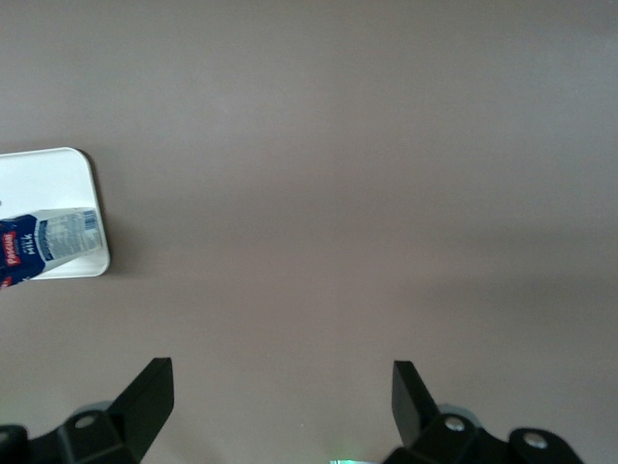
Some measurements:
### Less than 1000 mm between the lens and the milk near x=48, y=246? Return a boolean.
true

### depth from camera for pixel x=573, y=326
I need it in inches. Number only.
22.7

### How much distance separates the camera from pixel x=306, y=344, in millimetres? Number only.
640

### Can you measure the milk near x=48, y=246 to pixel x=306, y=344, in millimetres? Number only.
423

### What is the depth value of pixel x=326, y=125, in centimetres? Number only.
55.6

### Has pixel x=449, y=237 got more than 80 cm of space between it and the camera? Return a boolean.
false

